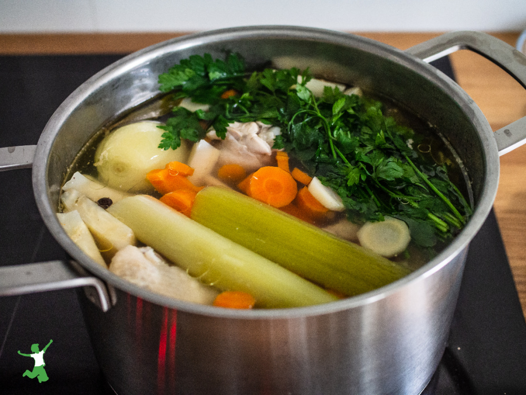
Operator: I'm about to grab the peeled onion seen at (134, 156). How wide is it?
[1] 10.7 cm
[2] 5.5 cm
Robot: 2
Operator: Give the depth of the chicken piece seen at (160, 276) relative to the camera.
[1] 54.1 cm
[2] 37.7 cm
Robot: 2
